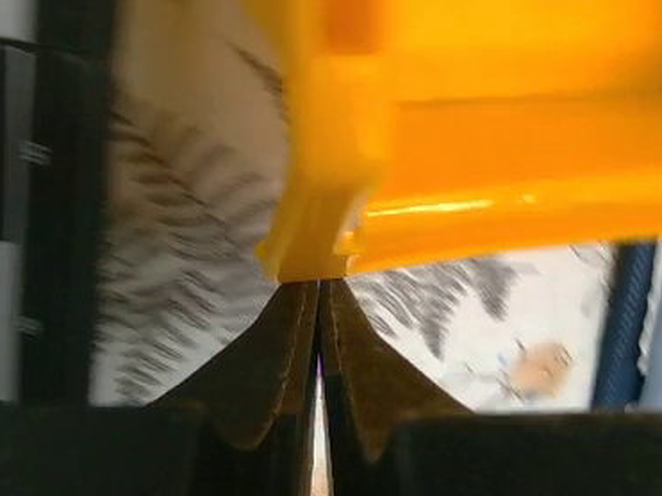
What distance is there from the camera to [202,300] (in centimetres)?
16.6

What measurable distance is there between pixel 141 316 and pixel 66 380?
0.025m

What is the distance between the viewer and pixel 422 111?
0.460 ft

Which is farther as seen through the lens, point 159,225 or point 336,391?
point 159,225

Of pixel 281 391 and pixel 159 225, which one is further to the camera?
pixel 159 225

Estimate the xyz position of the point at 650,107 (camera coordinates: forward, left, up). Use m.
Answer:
(0.147, -0.068, 0.030)

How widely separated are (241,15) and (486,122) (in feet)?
0.175

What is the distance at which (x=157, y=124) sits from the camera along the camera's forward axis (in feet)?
0.474

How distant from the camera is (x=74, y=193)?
12.6 cm

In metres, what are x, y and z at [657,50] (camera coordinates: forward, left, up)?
(0.150, -0.072, 0.043)

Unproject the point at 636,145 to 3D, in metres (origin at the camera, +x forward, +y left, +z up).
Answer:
(0.132, -0.058, 0.020)

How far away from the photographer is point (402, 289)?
17.8cm

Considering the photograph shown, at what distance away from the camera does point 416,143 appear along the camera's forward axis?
13.0cm

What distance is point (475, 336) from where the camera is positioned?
19.0 cm

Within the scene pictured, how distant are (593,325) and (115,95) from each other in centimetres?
14.1

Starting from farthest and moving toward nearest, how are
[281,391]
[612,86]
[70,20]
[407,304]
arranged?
1. [407,304]
2. [612,86]
3. [70,20]
4. [281,391]

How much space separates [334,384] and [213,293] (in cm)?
8.3

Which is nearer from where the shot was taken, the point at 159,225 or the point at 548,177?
the point at 548,177

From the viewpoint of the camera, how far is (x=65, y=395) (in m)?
0.145

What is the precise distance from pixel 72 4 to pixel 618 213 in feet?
0.332

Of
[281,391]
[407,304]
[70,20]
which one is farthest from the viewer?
[407,304]

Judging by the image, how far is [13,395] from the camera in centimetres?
14.2

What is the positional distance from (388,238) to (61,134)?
0.196ft
